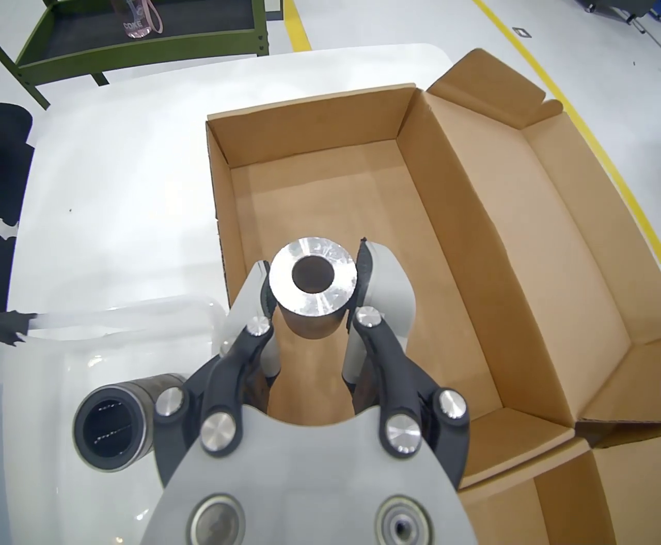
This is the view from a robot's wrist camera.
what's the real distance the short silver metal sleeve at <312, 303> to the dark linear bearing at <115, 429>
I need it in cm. 17.6 cm
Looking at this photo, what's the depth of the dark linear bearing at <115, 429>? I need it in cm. 15.6 cm
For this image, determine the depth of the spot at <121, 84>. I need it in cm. 32.2 cm
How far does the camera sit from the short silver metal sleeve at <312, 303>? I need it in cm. 10.4 cm
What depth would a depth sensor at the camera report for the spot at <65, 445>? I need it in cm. 19.0 cm
